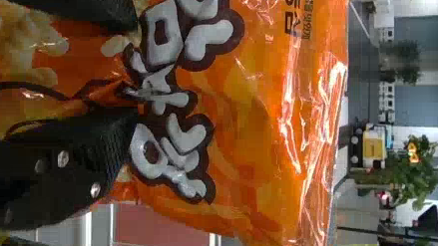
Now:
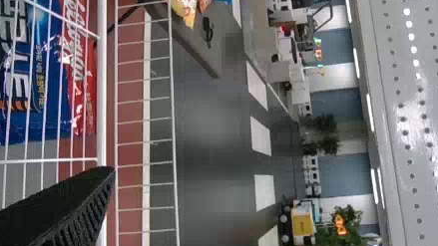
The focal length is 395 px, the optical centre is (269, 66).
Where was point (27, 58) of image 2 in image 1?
out of view
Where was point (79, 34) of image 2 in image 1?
out of view
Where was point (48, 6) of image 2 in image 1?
out of view
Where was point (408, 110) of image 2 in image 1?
out of view
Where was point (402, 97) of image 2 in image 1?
out of view
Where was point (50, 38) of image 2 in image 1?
out of view
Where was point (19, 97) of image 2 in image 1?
out of view
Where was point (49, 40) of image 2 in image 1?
out of view
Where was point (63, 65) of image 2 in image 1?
out of view
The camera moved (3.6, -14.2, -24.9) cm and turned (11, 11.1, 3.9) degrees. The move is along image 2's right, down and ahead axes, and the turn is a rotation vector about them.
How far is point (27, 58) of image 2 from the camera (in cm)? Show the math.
Same point in image 1: out of view, so can't triangulate
Estimated depth ≈ 44.3 cm
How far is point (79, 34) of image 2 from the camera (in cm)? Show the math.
Same point in image 1: out of view, so can't triangulate
Estimated depth ≈ 49.8 cm
